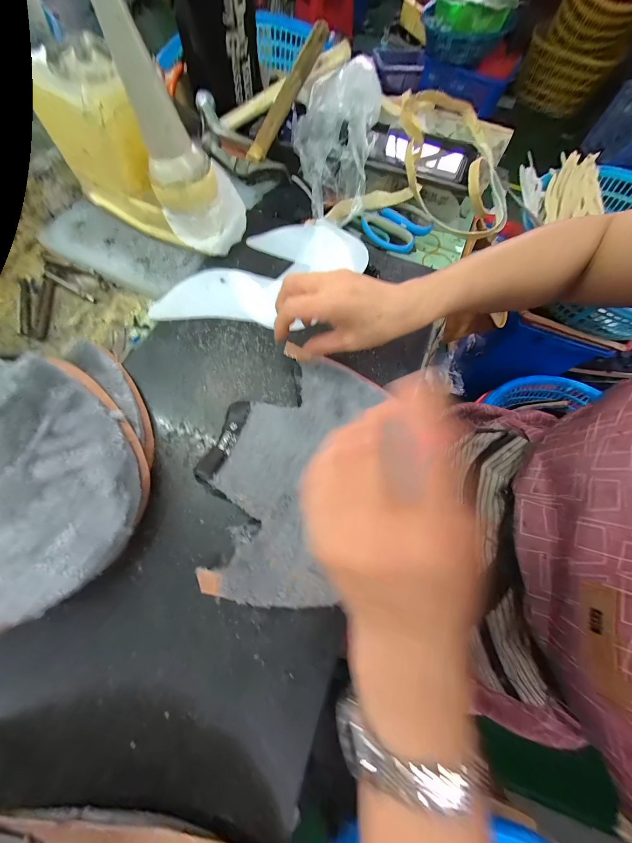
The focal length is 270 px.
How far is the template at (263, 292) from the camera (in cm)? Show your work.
Opposite edges: (166, 321), (331, 223)
Real size ~ 24.2 cm
Size in pixels = sqrt((331 - 166)**2 + (321 - 223)**2) = 192 px
Distance = focal length * real size / size in pixels = 270 * 24.2 / 192 = 34.0 cm
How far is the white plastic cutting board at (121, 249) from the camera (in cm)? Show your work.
Opposite edges: (53, 219), (181, 280)
Real size ~ 18.3 cm
Size in pixels = sqrt((181 - 53)**2 + (280 - 219)**2) = 142 px
Distance = focal length * real size / size in pixels = 270 * 18.3 / 142 = 34.8 cm
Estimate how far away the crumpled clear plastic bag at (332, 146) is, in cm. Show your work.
Opposite edges: (350, 60), (319, 218)
Real size ~ 23.2 cm
Size in pixels = sqrt((350 - 319)**2 + (218 - 60)**2) = 161 px
Distance = focal length * real size / size in pixels = 270 * 23.2 / 161 = 38.9 cm
